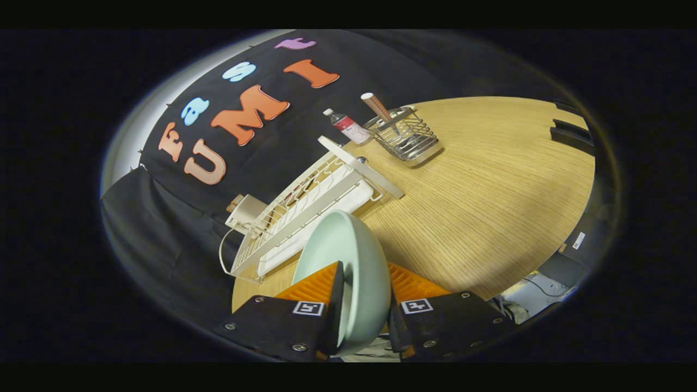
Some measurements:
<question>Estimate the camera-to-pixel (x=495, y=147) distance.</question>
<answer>~16.5 centimeters.</answer>
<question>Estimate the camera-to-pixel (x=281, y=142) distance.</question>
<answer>~72.4 centimeters.</answer>
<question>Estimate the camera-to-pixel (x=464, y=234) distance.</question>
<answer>~13.5 centimeters.</answer>
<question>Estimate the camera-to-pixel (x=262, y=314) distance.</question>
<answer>~6.0 centimeters.</answer>
